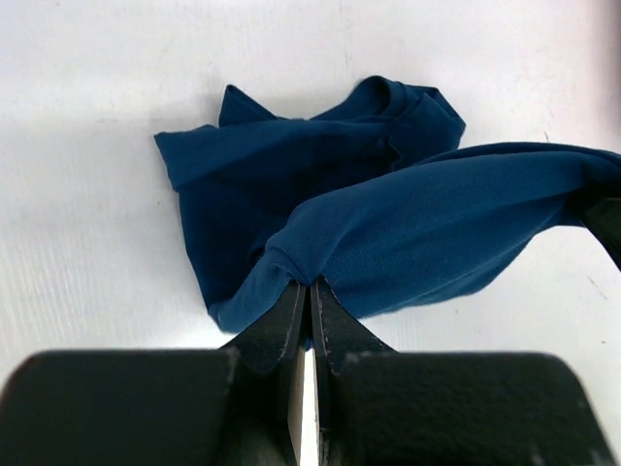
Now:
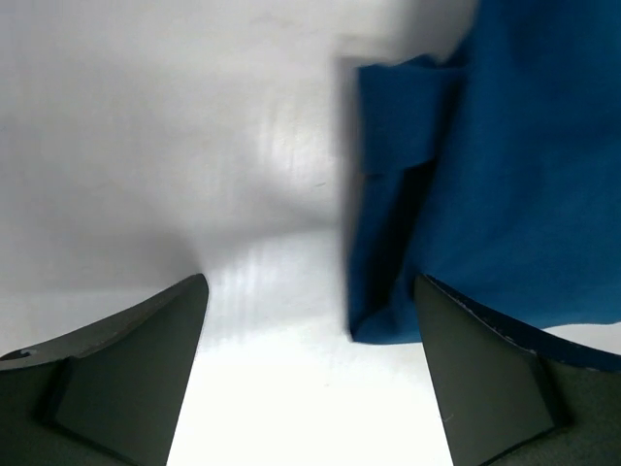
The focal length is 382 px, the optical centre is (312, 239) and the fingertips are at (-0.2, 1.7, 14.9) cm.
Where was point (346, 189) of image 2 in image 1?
[176, 204]
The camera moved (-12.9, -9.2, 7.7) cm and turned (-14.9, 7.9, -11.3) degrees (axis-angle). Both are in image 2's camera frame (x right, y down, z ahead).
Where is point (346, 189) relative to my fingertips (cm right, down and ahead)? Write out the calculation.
Same point in image 1: (176, 204)
Lens distortion: small
Corrected for the turn = (176, 204) rotated by (14.9, -7.9, 11.3) degrees = (122, 57)
Disparity in x = 122 - 346 = -224 px
Pixels from centre = 122 - 312 = -190 px
Depth = (focal length * move right - pixels from centre * move ahead) / disparity = (382 * (-12.9) - (-190) * 7.7) / (-224) = (-4927.8 - (-1463)) / (-224) = -3464.8 / (-224) = 15.5 cm
Right of the camera = (x - centre x) * depth / focal length = (346 - 312) * 15.5 / 382 = 1.4 cm
Down from the camera = (y - centre y) * depth / focal length = (189 - 239) * 15.5 / 382 = -2.0 cm
From the fingertips = (right, down, depth) - fingertips = (1.4, -2.0, 15.5) - (-0.2, 1.7, 14.9) = (1.6, -3.7, 0.6) cm
If I closed now, would that point be between the fingertips? no
